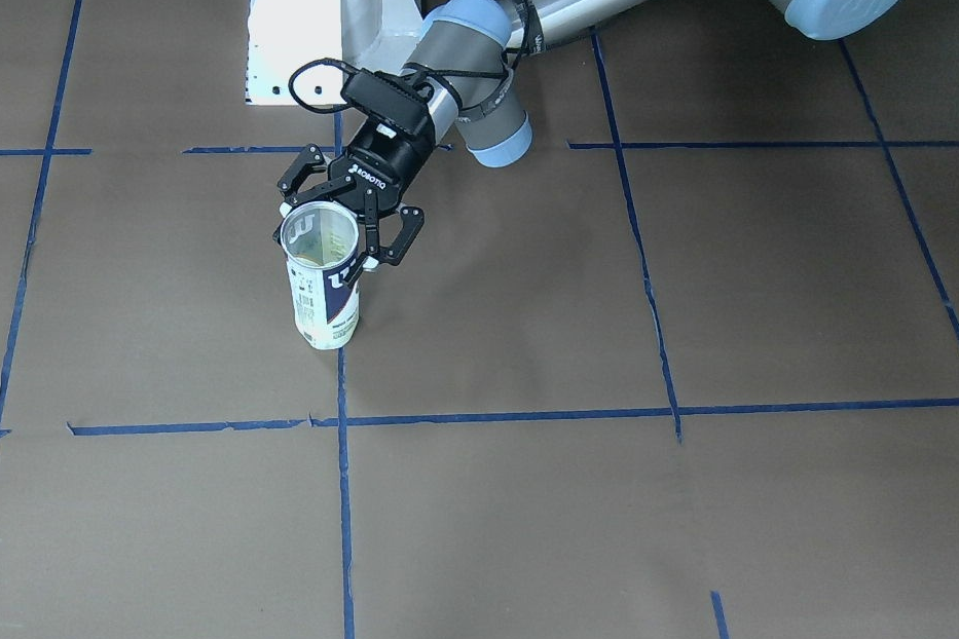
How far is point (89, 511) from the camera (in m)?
0.780
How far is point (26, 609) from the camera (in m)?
0.735
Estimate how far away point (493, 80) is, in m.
0.743
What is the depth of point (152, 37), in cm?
106.4
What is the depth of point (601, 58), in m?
1.084
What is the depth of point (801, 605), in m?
0.773
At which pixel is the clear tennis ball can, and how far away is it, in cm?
(320, 238), 76.4 cm
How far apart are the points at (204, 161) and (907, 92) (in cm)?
105.5
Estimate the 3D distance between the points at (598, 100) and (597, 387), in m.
0.463
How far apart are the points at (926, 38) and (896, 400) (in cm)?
65.3
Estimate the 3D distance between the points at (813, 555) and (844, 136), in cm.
63.5
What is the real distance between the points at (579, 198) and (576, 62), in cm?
25.1
